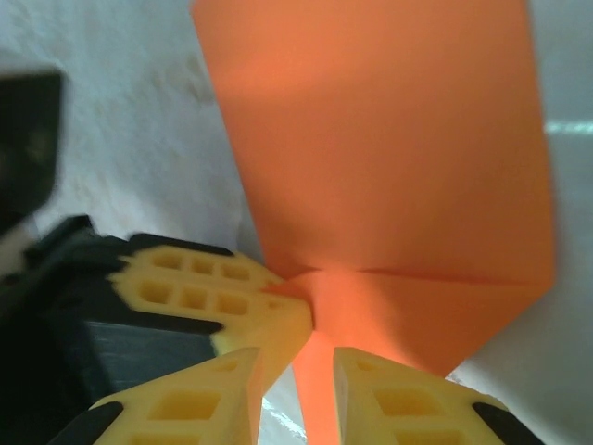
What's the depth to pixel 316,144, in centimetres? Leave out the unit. 11.1
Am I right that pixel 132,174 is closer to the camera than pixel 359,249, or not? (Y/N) N
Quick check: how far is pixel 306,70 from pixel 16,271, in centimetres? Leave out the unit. 10.9
